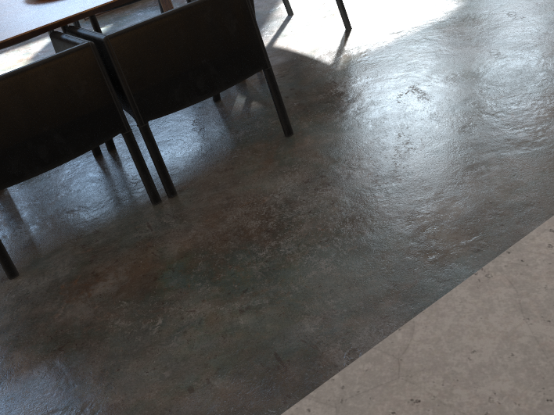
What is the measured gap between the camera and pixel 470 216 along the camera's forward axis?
2.53 meters

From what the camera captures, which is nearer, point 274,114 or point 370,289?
point 370,289

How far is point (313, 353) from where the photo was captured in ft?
7.01

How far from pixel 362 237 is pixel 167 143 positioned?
1.42 m

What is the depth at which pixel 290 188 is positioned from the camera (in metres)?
2.97

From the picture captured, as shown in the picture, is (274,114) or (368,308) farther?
(274,114)

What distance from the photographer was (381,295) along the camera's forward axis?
229cm

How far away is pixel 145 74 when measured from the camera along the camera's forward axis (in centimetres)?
294

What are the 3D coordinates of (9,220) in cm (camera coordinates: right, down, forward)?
(-123, 6, 326)

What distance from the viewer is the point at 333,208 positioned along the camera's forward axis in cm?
277

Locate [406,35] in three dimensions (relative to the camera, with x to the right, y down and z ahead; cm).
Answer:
(79, -104, 415)

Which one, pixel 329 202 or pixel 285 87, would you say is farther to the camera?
pixel 285 87

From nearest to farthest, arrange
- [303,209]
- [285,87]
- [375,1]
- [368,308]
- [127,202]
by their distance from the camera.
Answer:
[368,308], [303,209], [127,202], [285,87], [375,1]

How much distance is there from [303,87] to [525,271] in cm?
308

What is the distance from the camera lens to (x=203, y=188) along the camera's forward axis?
3126 millimetres

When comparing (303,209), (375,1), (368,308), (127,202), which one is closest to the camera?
(368,308)

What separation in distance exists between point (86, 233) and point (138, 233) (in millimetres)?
255

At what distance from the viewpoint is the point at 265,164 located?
3.19 m

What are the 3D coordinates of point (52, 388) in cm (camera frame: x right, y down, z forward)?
(-71, 58, 227)

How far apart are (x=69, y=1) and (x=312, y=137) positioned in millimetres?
1361

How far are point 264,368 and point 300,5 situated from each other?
3559mm

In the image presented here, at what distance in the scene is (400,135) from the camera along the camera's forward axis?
3144 mm

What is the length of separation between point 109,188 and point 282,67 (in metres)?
1.39
